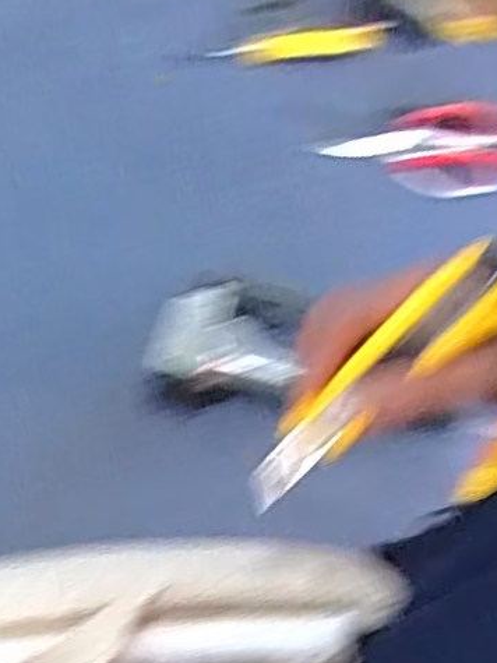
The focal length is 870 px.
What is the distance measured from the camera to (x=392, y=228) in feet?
2.894

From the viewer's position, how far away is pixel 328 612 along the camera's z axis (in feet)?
1.490

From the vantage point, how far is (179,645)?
0.439 meters

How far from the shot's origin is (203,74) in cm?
95.3

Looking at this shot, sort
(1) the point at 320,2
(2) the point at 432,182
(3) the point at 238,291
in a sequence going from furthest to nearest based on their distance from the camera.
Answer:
1. (1) the point at 320,2
2. (2) the point at 432,182
3. (3) the point at 238,291

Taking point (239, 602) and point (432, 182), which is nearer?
point (239, 602)

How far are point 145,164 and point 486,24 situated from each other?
406 millimetres

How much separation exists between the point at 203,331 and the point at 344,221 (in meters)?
0.232

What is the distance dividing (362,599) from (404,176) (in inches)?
20.88

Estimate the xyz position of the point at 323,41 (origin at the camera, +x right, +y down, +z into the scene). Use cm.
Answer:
(7.7, -29.9, 96.3)

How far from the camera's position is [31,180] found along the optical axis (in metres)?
0.888

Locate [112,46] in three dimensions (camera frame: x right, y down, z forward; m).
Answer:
(-0.147, -0.302, 0.980)

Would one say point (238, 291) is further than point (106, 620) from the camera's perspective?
Yes

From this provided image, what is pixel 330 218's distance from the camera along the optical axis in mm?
890

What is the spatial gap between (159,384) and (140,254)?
0.690 ft

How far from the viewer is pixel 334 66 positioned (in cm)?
95.9

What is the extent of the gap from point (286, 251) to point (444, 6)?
338 millimetres

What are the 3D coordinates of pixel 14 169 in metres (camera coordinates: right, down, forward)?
(-0.234, -0.160, 0.892)

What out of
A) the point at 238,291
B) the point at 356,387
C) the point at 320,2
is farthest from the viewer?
the point at 320,2

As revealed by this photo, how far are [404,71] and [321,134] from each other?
0.133 metres

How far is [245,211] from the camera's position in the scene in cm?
89.2

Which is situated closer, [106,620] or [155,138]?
[106,620]

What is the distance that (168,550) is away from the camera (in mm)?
614
